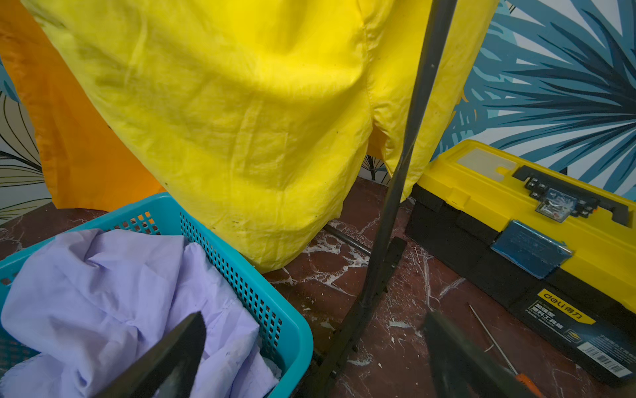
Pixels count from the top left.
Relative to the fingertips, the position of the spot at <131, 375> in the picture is lower.
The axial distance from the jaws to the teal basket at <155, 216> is 10.3 in.
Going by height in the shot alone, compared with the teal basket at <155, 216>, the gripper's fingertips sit lower.
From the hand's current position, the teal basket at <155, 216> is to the left.
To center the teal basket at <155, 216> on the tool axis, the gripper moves 10.6 in left and 4.4 in down.
